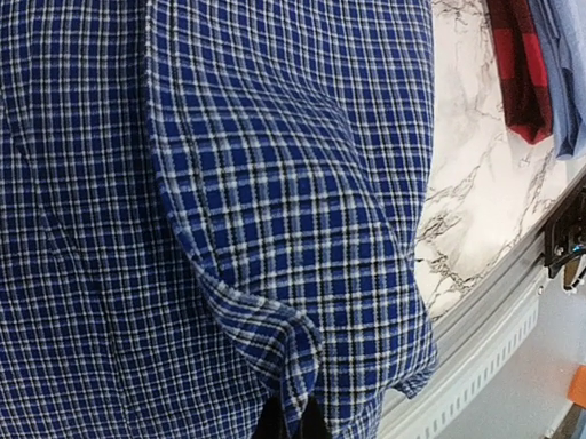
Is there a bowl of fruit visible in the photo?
No, there is not.
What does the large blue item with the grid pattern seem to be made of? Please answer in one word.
Fabric
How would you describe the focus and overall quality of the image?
The image is somewhat soft and grainy, although the main patterns remain clearly discernible.
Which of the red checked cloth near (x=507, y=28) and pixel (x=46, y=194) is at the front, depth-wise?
pixel (x=46, y=194)
